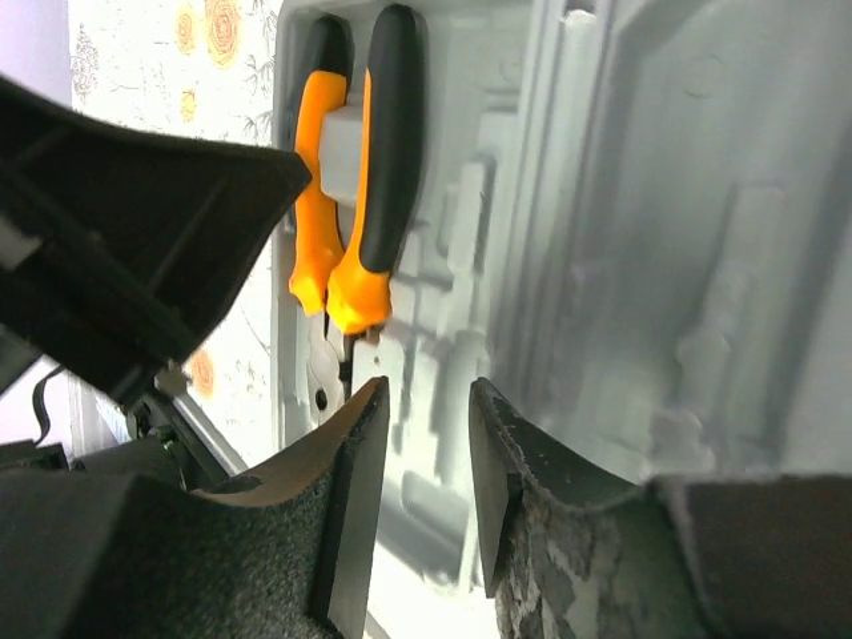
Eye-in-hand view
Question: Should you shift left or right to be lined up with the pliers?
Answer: Left

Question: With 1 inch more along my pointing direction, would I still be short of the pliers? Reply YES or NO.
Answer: YES

